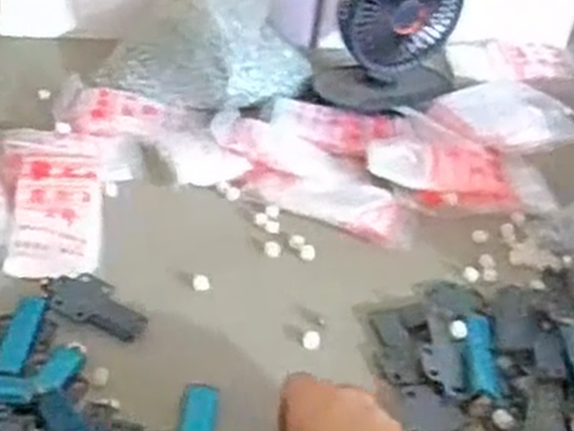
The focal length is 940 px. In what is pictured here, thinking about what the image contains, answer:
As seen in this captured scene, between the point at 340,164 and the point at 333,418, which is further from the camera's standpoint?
the point at 340,164

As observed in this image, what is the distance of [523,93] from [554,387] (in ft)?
1.227

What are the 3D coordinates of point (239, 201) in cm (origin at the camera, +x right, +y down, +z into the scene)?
(-4.1, -1.2, 79.5)

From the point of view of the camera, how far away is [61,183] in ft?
2.456

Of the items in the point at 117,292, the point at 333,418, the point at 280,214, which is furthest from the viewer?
the point at 280,214

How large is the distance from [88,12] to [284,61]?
21.5 cm

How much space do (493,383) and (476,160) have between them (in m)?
0.242

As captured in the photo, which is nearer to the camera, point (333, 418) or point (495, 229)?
point (333, 418)

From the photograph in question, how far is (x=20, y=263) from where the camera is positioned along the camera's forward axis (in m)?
0.693

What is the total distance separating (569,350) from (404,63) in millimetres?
353

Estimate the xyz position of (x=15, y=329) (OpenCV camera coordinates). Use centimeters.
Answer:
(-18.7, 7.9, 63.6)

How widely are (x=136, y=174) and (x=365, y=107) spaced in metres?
0.248

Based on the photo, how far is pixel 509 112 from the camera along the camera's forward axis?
0.938 m

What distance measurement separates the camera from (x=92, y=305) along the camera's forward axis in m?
0.666

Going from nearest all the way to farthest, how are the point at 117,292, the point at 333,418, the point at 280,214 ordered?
the point at 333,418 < the point at 117,292 < the point at 280,214

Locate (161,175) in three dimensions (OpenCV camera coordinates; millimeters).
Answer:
(-108, -34, 796)

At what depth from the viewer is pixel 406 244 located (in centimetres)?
77.3

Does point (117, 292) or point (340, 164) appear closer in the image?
point (117, 292)

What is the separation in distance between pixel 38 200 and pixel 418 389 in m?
0.325

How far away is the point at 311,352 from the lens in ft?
2.200

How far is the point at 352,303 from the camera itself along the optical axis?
0.713 meters

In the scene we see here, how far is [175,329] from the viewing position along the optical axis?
66.5cm

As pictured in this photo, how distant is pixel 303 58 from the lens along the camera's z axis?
0.948 meters
